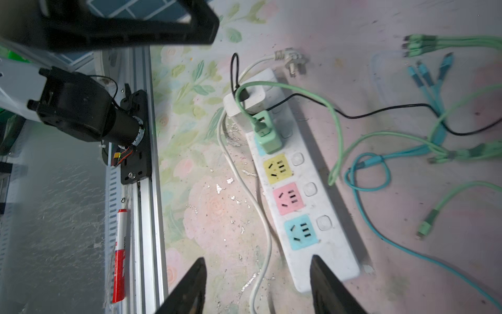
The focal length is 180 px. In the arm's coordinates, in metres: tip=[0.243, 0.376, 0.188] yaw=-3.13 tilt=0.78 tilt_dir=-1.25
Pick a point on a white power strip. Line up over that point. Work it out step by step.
White power strip: at (335, 256)
Spot straight below the gripper: (285, 236)
Offset right in the image: about 0.057 m
Offset up in the image: about -0.019 m
Image right, in the arm's axes = (cos(yaw), sin(yaw)) = (cos(-3.13), sin(-3.13)) = (-1.000, -0.012)
Image up, in the arm's axes = (-sin(yaw), cos(yaw)) = (0.012, -1.000)
Move = offset right * image right + offset up * image up = 0.057 * (-1.000, -0.012) + (-0.019) * (0.012, -1.000) = (-0.057, 0.018) m
Goal = tip + move = (0.243, 0.376) + (-0.057, 0.018) = (0.186, 0.394) m
Distance to move = sqrt((-0.057)^2 + 0.018^2) = 0.060 m
Already lined up (within 0.02 m)? 0.060 >= 0.02, so no
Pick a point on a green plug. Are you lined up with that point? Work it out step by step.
Green plug: at (269, 136)
Spot straight below the gripper: (285, 236)
Offset right in the image: about -0.009 m
Offset up in the image: about 0.113 m
Image right, in the arm's axes = (cos(yaw), sin(yaw)) = (cos(-3.13), sin(-3.13)) = (-1.000, -0.012)
Image up, in the arm's axes = (-sin(yaw), cos(yaw)) = (0.012, -1.000)
Move = offset right * image right + offset up * image up = -0.009 * (-1.000, -0.012) + 0.113 * (0.012, -1.000) = (0.010, -0.113) m
Goal = tip + move = (0.243, 0.376) + (0.010, -0.113) = (0.253, 0.263) m
Distance to move = sqrt(0.010^2 + (-0.113)^2) = 0.113 m
Lined up (within 0.02 m)? 0.113 >= 0.02, so no
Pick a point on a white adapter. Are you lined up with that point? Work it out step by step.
White adapter: at (255, 95)
Spot straight below the gripper: (285, 236)
Offset right in the image: about -0.022 m
Offset up in the image: about 0.162 m
Image right, in the arm's axes = (cos(yaw), sin(yaw)) = (cos(-3.13), sin(-3.13)) = (-1.000, -0.012)
Image up, in the arm's axes = (-sin(yaw), cos(yaw)) = (0.012, -1.000)
Move = offset right * image right + offset up * image up = -0.022 * (-1.000, -0.012) + 0.162 * (0.012, -1.000) = (0.024, -0.162) m
Goal = tip + move = (0.243, 0.376) + (0.024, -0.162) = (0.267, 0.214) m
Distance to move = sqrt(0.024^2 + (-0.162)^2) = 0.164 m
Lined up (within 0.02 m)? 0.164 >= 0.02, so no
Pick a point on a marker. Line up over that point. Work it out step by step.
Marker: at (119, 245)
Spot straight below the gripper: (285, 236)
Offset right in the image: about -0.303 m
Offset up in the image: about -0.022 m
Image right, in the arm's axes = (cos(yaw), sin(yaw)) = (cos(-3.13), sin(-3.13)) = (-1.000, -0.012)
Image up, in the arm's axes = (-sin(yaw), cos(yaw)) = (0.012, -1.000)
Move = offset right * image right + offset up * image up = -0.303 * (-1.000, -0.012) + (-0.022) * (0.012, -1.000) = (0.303, 0.026) m
Goal = tip + move = (0.243, 0.376) + (0.303, 0.026) = (0.546, 0.402) m
Distance to move = sqrt(0.303^2 + 0.026^2) = 0.304 m
Already lined up (within 0.02 m)? 0.304 >= 0.02, so no
